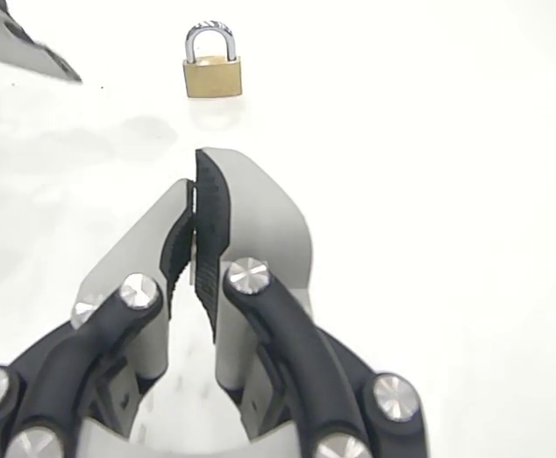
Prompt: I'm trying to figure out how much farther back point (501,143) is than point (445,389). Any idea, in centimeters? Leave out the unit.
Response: 9.2

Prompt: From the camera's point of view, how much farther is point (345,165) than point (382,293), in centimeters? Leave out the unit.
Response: 5.1

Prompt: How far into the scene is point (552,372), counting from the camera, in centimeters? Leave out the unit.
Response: 22.2

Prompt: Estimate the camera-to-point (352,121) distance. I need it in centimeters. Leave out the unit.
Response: 31.5

